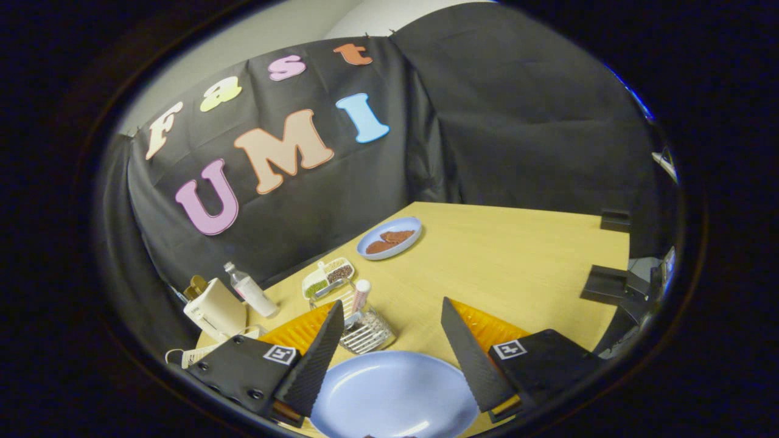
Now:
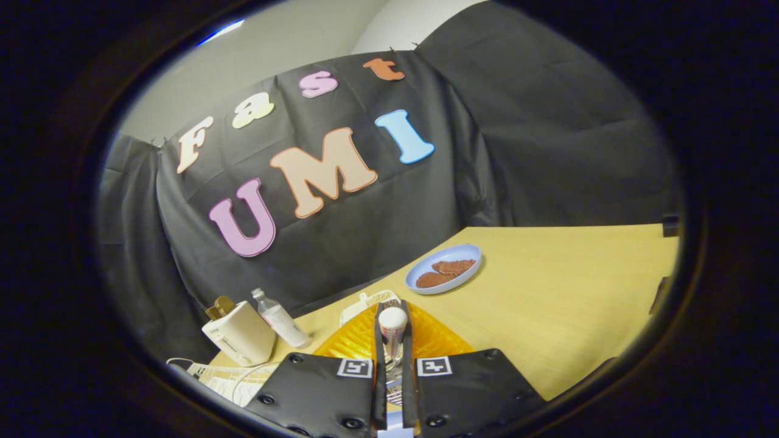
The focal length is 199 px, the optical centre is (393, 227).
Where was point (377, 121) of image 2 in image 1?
[338, 104]
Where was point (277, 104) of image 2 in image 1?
[244, 88]
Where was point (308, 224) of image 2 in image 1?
[268, 200]
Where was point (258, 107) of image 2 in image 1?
[226, 91]
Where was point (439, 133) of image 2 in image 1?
[396, 116]
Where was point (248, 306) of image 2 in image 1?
[219, 283]
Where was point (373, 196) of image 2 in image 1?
[329, 172]
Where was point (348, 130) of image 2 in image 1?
[309, 111]
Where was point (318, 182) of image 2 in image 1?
[278, 160]
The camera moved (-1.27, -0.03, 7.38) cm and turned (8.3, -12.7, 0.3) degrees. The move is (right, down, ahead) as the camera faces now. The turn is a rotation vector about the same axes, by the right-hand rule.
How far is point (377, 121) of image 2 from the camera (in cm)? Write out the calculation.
Match in image 1: (338, 104)
Lens distortion: too large to triangulate
Depth ≈ 78.4 cm
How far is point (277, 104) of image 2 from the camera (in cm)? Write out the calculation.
Match in image 1: (244, 88)
Lens distortion: too large to triangulate
Depth ≈ 66.2 cm
